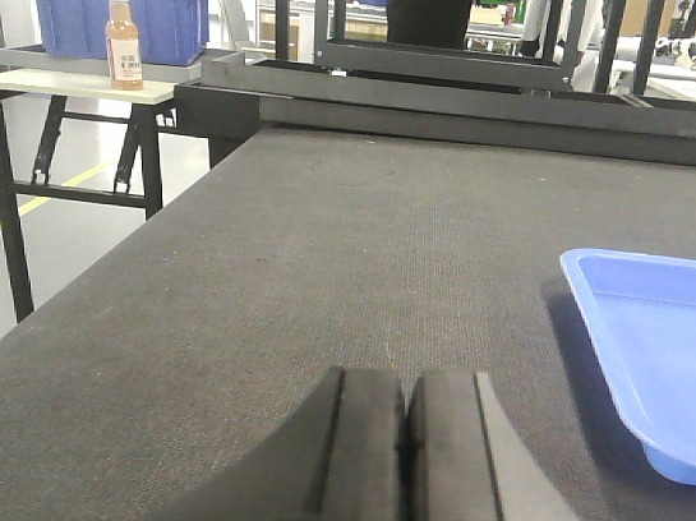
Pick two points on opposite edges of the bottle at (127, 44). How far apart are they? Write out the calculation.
Real span ~ 5.1 cm
Opposite edges: (108, 46), (140, 44)
Span in pixels = sqrt((140 - 108)**2 + (46 - 44)**2) = 32 px
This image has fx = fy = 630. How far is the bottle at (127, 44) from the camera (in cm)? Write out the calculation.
Distance = focal length * real span / span in pixels = 630 * 5.1 / 32 = 100.4 cm
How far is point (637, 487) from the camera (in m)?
0.32
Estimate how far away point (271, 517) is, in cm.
7.0
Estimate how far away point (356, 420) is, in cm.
9.3
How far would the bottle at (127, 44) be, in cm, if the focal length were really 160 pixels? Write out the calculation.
Distance = focal length * real span / span in pixels = 160 * 5.1 / 32 = 25.5 cm
